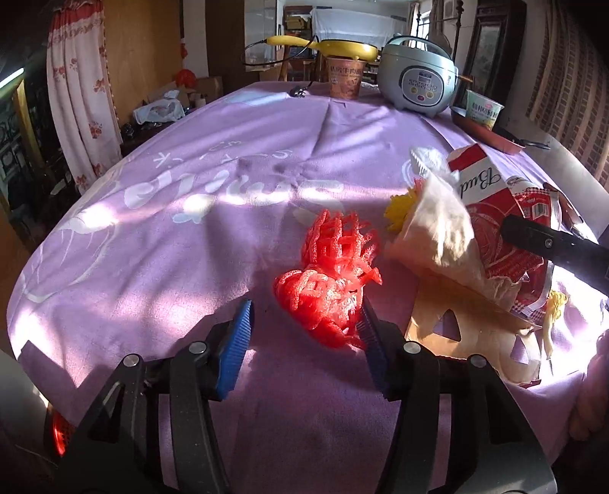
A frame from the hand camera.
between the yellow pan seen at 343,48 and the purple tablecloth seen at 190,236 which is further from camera yellow pan
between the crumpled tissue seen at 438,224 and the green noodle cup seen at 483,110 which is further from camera green noodle cup
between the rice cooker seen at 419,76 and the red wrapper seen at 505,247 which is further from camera rice cooker
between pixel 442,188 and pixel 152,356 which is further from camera pixel 442,188
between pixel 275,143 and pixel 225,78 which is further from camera pixel 225,78
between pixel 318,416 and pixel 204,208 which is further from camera pixel 204,208
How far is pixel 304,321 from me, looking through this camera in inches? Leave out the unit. 4.0
